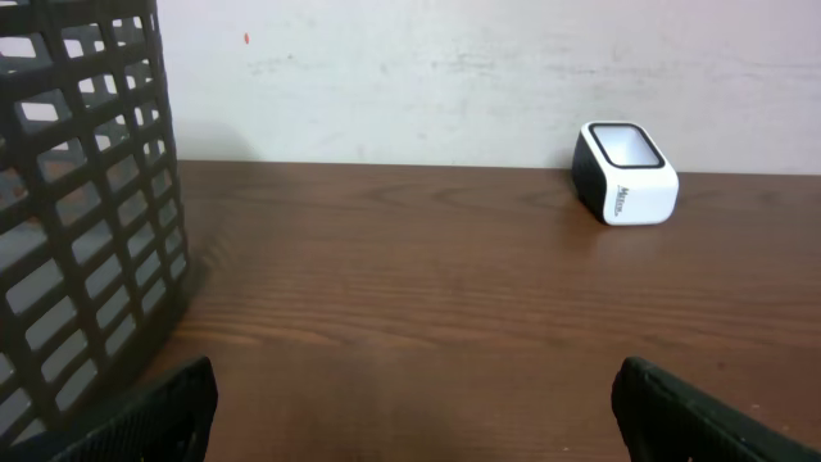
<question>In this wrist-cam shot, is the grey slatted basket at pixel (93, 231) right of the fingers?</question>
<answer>No.</answer>
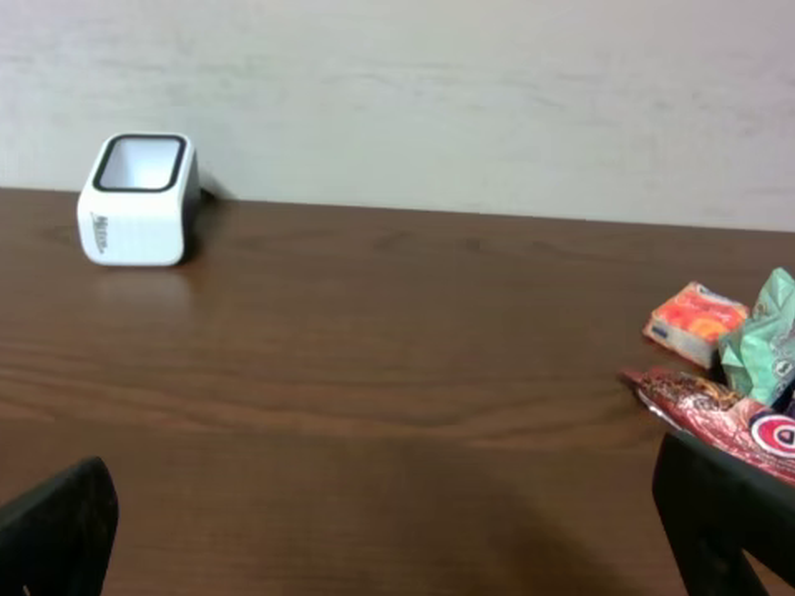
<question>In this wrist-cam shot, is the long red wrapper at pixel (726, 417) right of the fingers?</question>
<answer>Yes.</answer>
